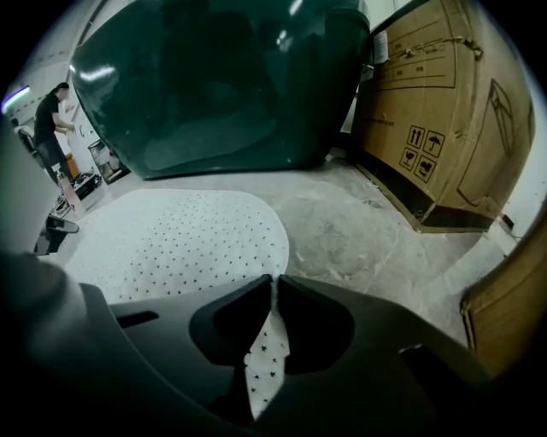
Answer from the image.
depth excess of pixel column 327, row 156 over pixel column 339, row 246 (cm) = 37
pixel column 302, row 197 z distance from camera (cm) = 27
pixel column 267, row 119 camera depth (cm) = 27
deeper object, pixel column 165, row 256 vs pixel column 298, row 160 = pixel column 298, row 160
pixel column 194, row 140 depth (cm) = 29
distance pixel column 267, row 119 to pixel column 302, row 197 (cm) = 20
